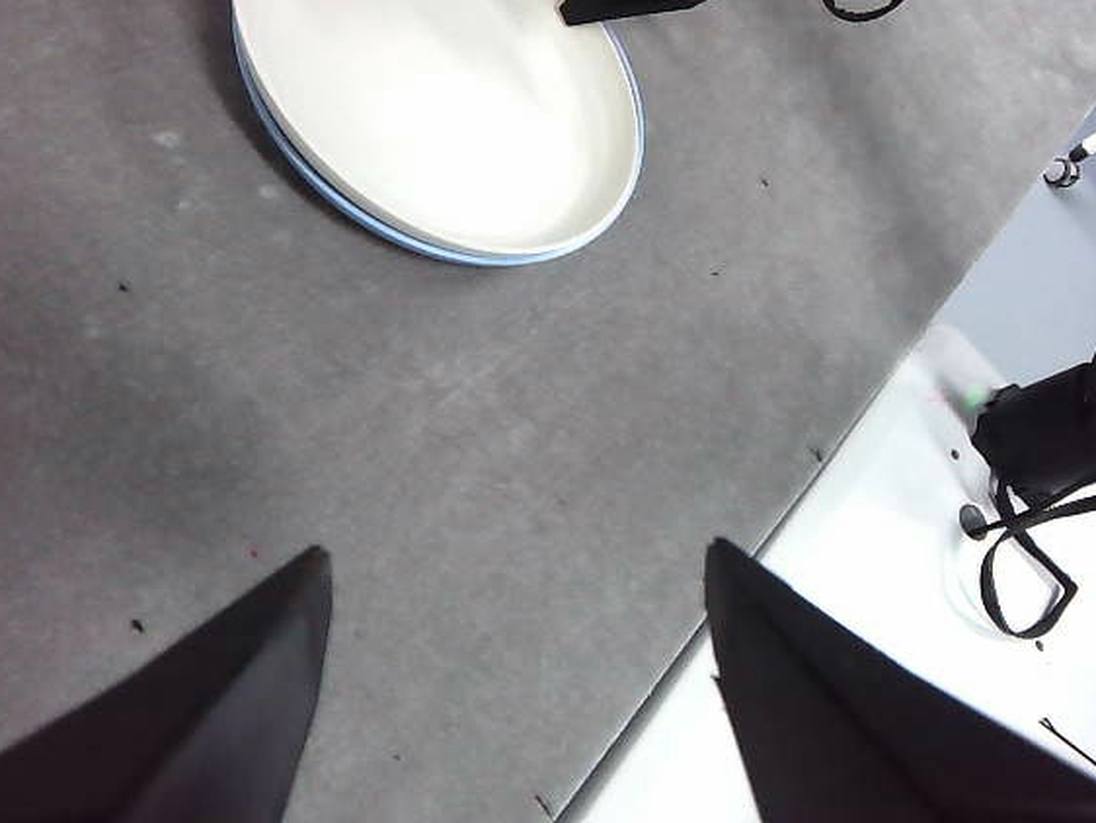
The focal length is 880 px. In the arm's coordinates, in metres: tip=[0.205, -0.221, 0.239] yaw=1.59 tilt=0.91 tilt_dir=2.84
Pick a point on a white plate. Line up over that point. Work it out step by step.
White plate: pixel (439, 63)
Going straight down, the gripper lands at: (282, 724)
Gap right in the picture ≈ 0.035 m
Gap up in the picture ≈ 0.300 m
Picture right, in the arm's axes = (cos(yaw), sin(yaw)) = (cos(1.59), sin(1.59)) = (-0.019, 1.000)
Picture up, in the arm's axes = (-sin(yaw), cos(yaw)) = (-1.000, -0.019)
Move = gap right * picture right + gap up * picture up = 0.035 * (-0.019, 1.000) + 0.300 * (-1.000, -0.019) = (-0.301, 0.029) m
New position = tip + move = (0.205, -0.221) + (-0.301, 0.029) = (-0.096, -0.192) m
Length of the move = sqrt((-0.301)^2 + 0.029^2) = 0.302 m
Lined up before the move (within 0.02 m)? 0.302 >= 0.02, so no
